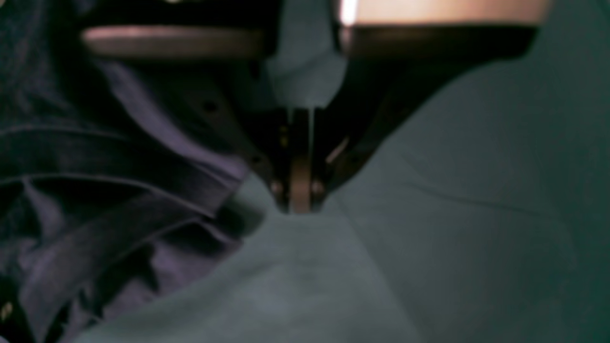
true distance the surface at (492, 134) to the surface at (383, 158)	3 inches
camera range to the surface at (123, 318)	7 inches
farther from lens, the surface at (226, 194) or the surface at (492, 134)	the surface at (492, 134)
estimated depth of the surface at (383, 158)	7 inches
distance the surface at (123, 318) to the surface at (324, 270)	6 inches
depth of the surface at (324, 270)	7 inches
